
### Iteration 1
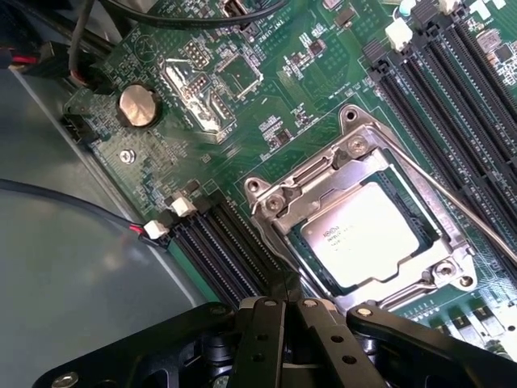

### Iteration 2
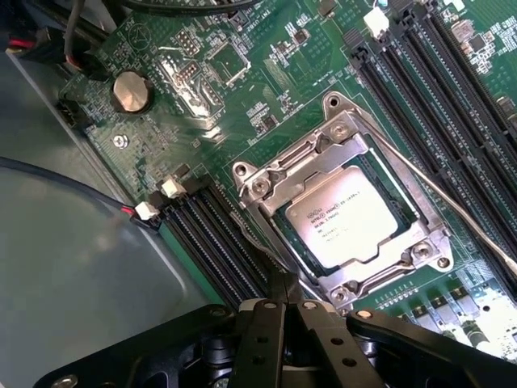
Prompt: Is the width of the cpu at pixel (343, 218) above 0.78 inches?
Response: Yes.

